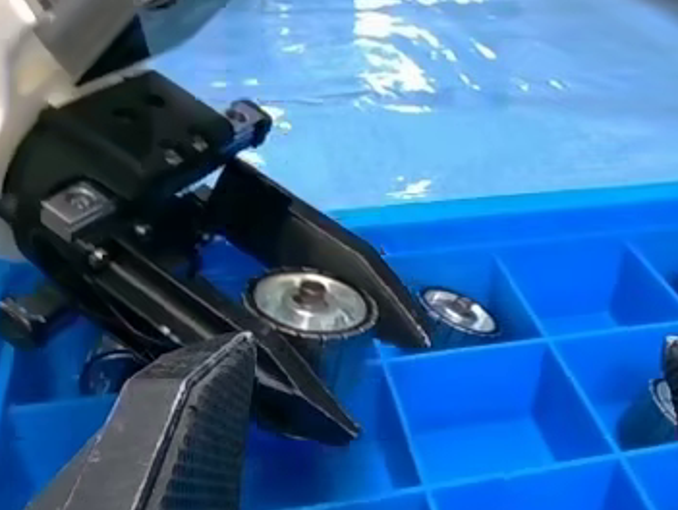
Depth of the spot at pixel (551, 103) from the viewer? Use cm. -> The spot at pixel (551, 103) sits about 49.9 centimeters away.
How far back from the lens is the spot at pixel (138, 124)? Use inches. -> Maybe 7.7 inches.
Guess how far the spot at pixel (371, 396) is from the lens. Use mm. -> Around 225 millimeters.
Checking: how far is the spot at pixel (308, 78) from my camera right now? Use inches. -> 21.0 inches from the camera.
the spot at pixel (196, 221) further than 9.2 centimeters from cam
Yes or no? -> yes
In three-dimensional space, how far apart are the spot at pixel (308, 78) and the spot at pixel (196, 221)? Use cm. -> That's roughly 33.3 centimeters.
